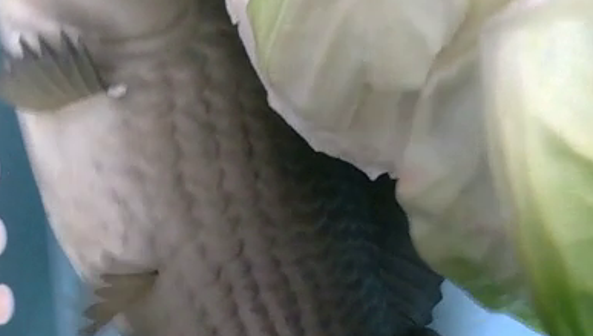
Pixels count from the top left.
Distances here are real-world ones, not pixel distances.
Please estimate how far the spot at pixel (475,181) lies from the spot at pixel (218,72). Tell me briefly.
Around 1.9 inches.
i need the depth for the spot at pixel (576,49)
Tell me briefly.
Roughly 2.7 inches from the viewpoint.
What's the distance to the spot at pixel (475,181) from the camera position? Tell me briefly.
About 3.1 inches.
